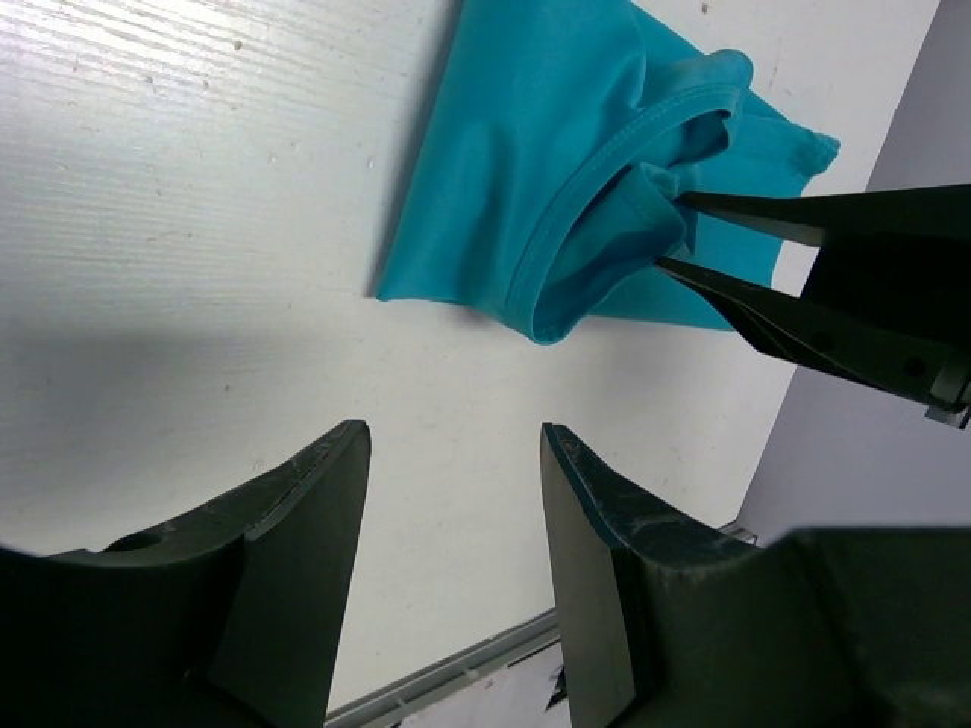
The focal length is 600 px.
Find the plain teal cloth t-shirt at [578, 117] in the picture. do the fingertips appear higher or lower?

The fingertips are lower in the picture.

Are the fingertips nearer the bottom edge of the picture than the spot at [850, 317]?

Yes.

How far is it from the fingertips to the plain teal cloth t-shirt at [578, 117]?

Something like 0.193 meters.

